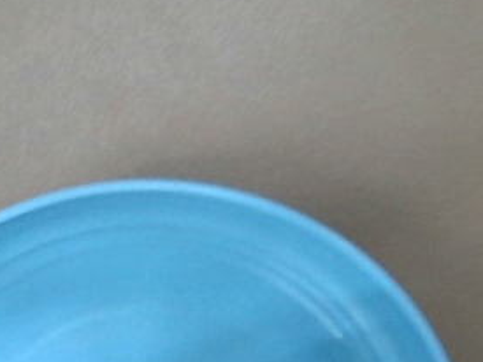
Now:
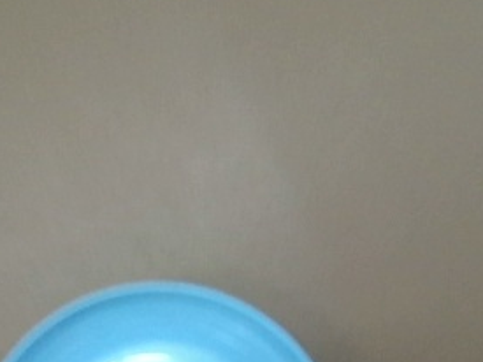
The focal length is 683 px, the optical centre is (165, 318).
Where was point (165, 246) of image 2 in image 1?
[154, 98]
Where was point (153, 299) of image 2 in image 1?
[134, 202]
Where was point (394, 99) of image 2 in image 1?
out of view
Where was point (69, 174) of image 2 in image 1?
out of view
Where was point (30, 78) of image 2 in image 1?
out of view
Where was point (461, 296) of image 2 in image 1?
out of view
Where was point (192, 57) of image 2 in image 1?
out of view
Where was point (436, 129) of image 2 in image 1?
out of view
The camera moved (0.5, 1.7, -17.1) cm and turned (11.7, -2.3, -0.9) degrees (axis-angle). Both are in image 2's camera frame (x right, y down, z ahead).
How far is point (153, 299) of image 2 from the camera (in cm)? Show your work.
Match in image 1: (134, 202)
Lens distortion: small
Corrected for the turn = (134, 202) rotated by (-11.7, 2.3, 0.9) degrees = (162, 342)
Shift in y = 342 − 299 = 43 px
Pixels from centre = 342 − 318 = 24 px
Depth = (focal length × move down − pixels from centre × move ahead) ÷ shift = (683 × 1.7 − 24 × (-17.1)) ÷ 43 = (1161.1 − (-410.4)) ÷ 43 = 1571.5 ÷ 43 = 36.5 cm
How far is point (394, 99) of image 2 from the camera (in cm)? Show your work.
Match in image 1: out of view, so can't triangulate
Depth ≈ 38.5 cm
